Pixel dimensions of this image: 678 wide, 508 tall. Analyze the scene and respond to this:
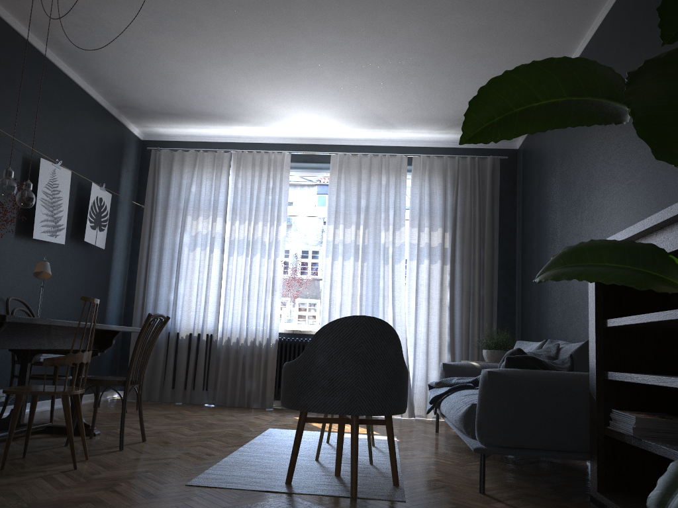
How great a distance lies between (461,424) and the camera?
3.18 meters

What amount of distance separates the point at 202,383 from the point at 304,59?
3.44 metres

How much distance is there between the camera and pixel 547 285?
16.6 ft

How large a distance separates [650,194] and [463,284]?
3.07 m

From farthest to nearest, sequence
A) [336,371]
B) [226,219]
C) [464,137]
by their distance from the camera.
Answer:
[226,219]
[336,371]
[464,137]

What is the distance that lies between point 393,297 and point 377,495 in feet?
11.6

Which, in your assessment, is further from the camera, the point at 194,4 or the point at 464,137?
the point at 194,4

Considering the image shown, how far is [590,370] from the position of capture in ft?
8.95

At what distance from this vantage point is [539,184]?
5473mm

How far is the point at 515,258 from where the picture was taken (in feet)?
20.7

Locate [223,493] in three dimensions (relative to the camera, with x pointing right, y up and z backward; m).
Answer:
(-0.50, -1.01, -2.56)

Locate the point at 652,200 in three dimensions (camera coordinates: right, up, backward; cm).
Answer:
(166, 34, -311)

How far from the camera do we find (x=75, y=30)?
15.0 feet

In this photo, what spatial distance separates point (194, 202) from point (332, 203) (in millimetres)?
1520

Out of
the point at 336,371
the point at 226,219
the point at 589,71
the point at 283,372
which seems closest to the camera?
the point at 589,71

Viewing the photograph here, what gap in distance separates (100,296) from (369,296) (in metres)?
2.77

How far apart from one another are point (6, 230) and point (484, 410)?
3.77m

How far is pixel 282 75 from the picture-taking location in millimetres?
5150

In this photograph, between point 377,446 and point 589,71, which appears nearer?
point 589,71

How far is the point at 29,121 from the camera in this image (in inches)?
186

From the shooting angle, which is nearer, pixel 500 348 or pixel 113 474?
pixel 113 474

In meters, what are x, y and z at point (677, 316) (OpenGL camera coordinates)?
(1.15, -0.18, -2.00)

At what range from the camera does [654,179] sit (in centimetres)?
310
